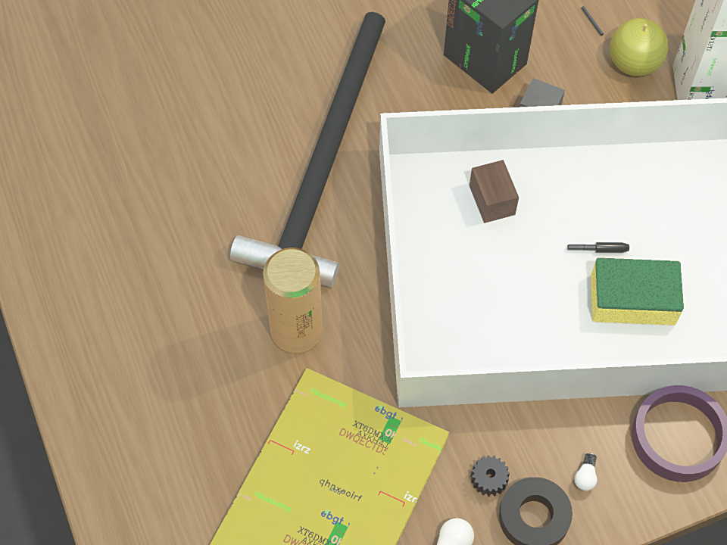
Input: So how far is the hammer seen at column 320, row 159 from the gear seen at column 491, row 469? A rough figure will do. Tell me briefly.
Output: Roughly 0.4 meters in a straight line.
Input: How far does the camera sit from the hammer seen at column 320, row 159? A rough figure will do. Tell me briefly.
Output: Roughly 1.5 meters.
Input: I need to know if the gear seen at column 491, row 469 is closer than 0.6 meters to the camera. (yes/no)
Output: no
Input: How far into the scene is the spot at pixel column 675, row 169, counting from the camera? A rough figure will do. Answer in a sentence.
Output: That's 1.5 meters.
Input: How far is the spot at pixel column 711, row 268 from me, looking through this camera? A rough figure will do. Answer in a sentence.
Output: I'd say 1.4 meters.
